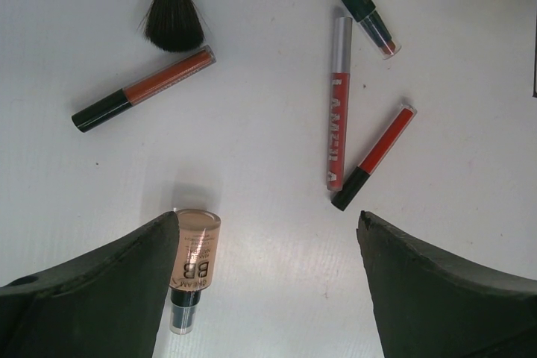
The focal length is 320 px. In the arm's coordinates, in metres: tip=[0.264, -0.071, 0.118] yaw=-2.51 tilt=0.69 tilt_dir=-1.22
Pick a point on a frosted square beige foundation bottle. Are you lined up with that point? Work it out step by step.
Frosted square beige foundation bottle: pixel (200, 223)
Where the gripper would land if it went straight down: (237, 172)
Offset right in the image ≈ -0.031 m
Offset up in the image ≈ -0.031 m
Image right, in the arm's axes = (cos(yaw), sin(yaw)) = (cos(-2.51), sin(-2.51)) = (-0.807, -0.590)
Image up, in the arm's axes = (-sin(yaw), cos(yaw)) = (0.590, -0.807)
Move = offset right × image right + offset up × image up = -0.031 × (-0.807, -0.590) + (-0.031) × (0.590, -0.807) = (0.007, 0.043) m
Goal = tip + move = (0.264, -0.071) + (0.007, 0.043) = (0.271, -0.028) m
Length of the move = √(0.007² + 0.043²) = 0.044 m
Lined up (within 0.02 m)? 0.044 ≥ 0.02, so no
